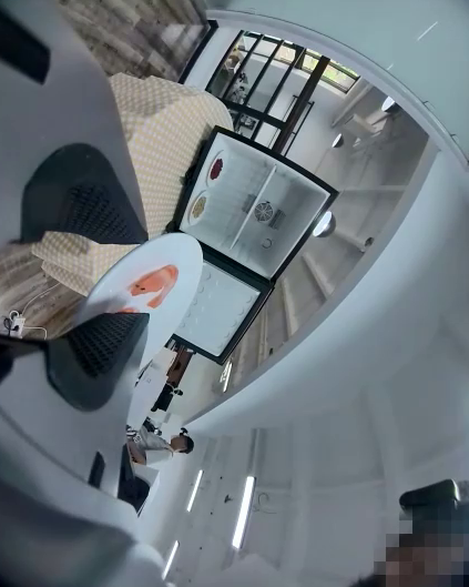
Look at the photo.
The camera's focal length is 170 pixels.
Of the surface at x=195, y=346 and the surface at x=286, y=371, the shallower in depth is the surface at x=195, y=346.
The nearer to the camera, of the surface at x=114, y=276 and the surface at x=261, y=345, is the surface at x=114, y=276.
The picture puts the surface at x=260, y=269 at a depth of 2 feet.
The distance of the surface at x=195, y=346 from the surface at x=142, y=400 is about 4 feet.
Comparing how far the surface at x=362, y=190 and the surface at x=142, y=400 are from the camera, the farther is the surface at x=362, y=190.
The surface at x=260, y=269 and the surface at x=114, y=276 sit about 2 feet from each other.
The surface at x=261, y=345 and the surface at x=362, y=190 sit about 16 feet from each other.
